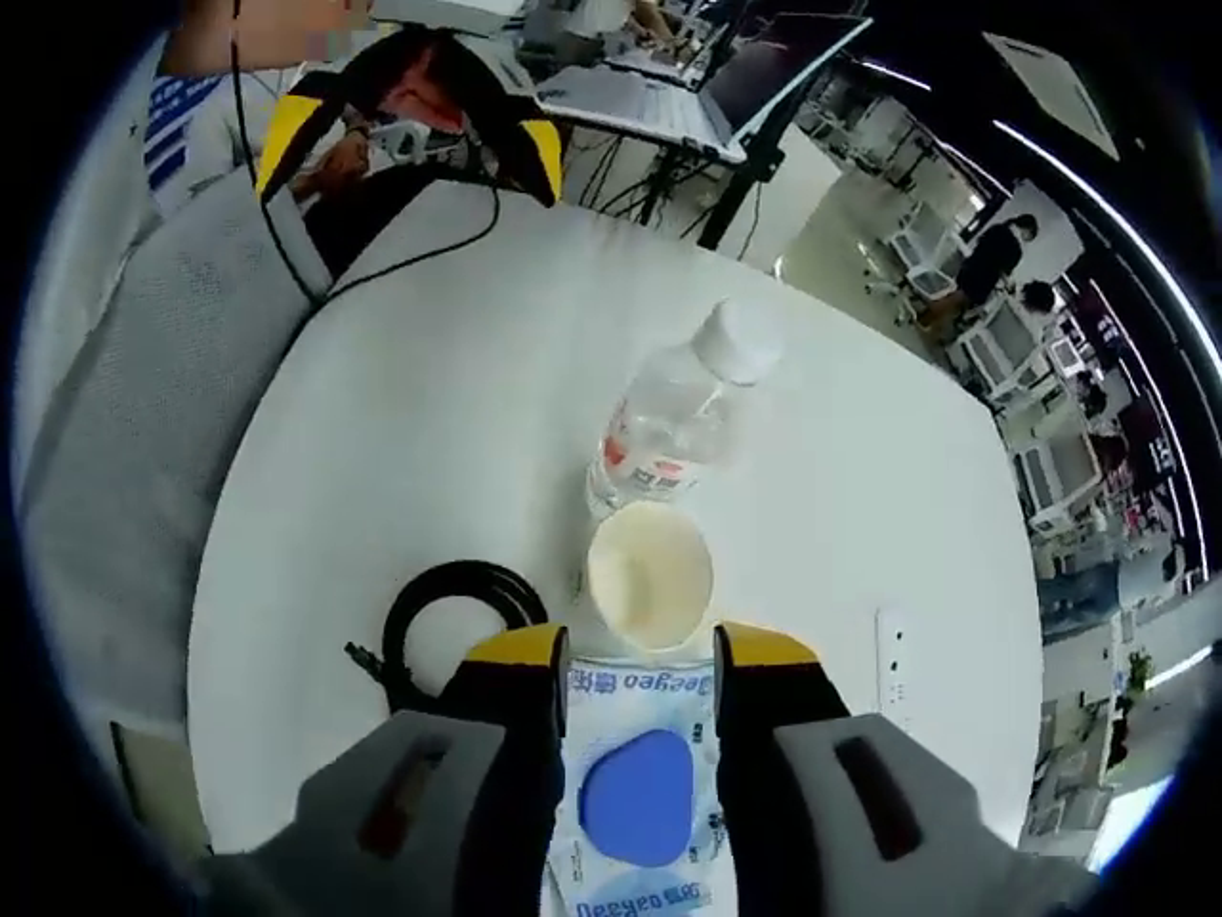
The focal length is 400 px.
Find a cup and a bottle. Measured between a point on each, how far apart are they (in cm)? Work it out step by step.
Cup: at (646, 558), depth ≈ 22.2 cm
Bottle: at (676, 421), depth ≈ 17.5 cm
Offset in the image plane ≈ 7.6 cm
Depth offset = 22.2 − 17.5 = 4.7 cm
Distance = √(offset in the image plane² + depth offset²) = √(7.6² + 4.7²) = 8.9 cm
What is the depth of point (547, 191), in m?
0.15
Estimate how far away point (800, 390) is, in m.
0.42
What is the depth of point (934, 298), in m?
2.20
